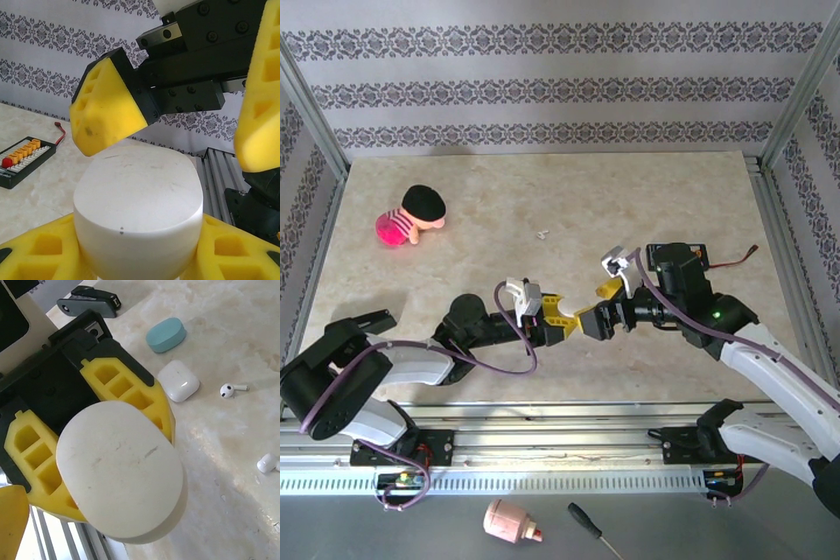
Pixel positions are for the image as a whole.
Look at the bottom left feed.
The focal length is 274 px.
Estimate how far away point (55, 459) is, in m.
0.121
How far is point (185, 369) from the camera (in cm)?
36.1
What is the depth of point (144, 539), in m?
0.096
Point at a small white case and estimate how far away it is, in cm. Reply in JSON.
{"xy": [179, 380], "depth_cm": 35.2}
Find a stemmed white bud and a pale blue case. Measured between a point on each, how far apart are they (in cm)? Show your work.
Stemmed white bud: pixel (232, 390), depth ≈ 32.1 cm
Pale blue case: pixel (165, 336), depth ≈ 39.9 cm
Gap in the image plane ≈ 11.0 cm
Depth gap = 39.9 - 32.1 = 7.8 cm
Straight-line distance = sqrt(gap in the image plane^2 + depth gap^2) = sqrt(11.0^2 + 7.8^2) = 13.5 cm
